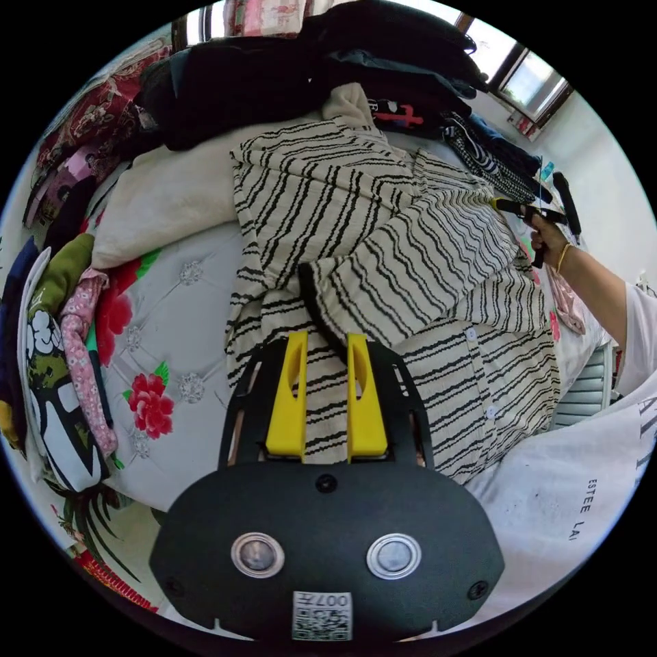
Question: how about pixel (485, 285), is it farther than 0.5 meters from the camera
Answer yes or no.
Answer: No.

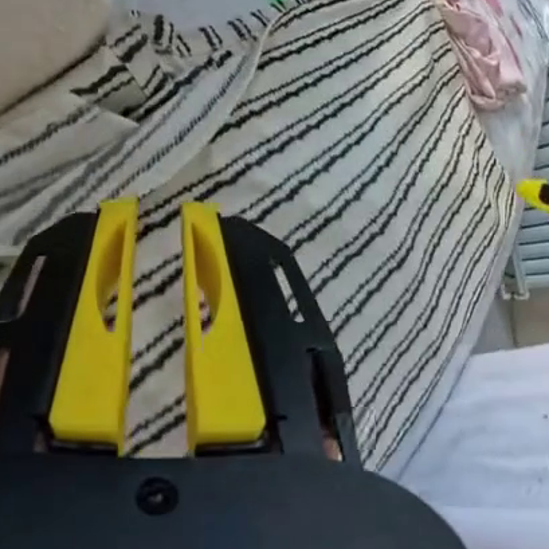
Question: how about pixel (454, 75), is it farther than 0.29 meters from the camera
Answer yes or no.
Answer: Yes.

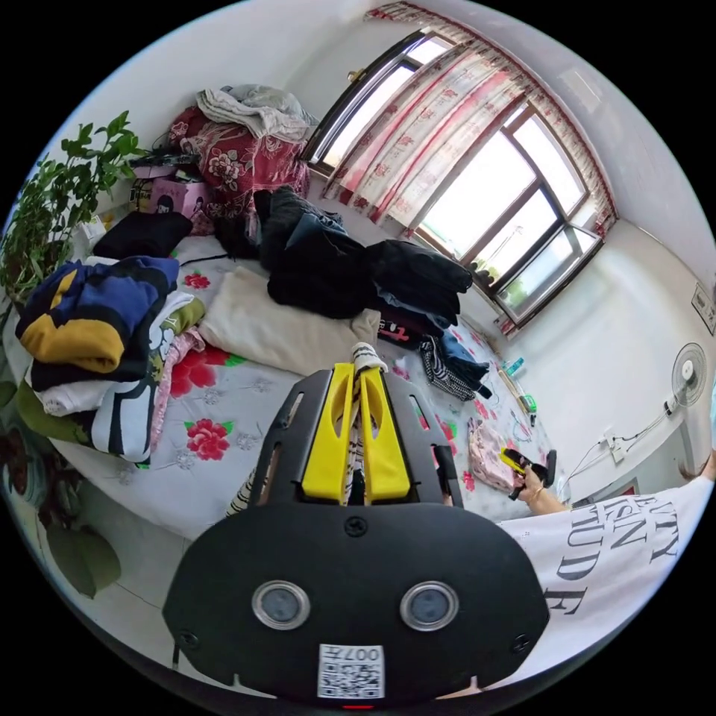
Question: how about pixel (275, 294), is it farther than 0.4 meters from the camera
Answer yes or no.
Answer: Yes.

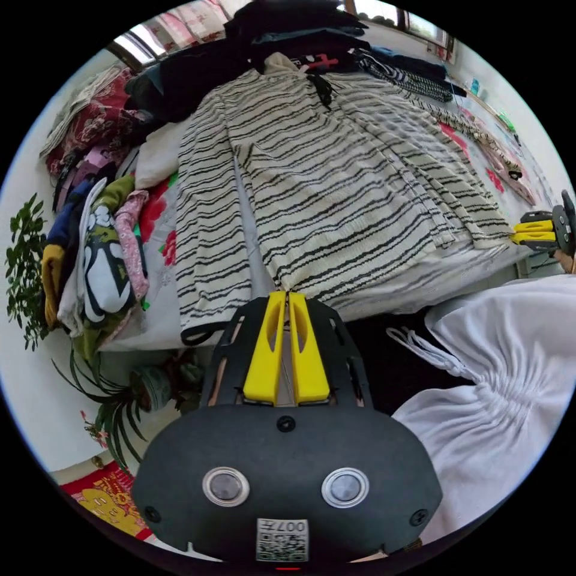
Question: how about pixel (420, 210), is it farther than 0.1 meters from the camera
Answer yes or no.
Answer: Yes.

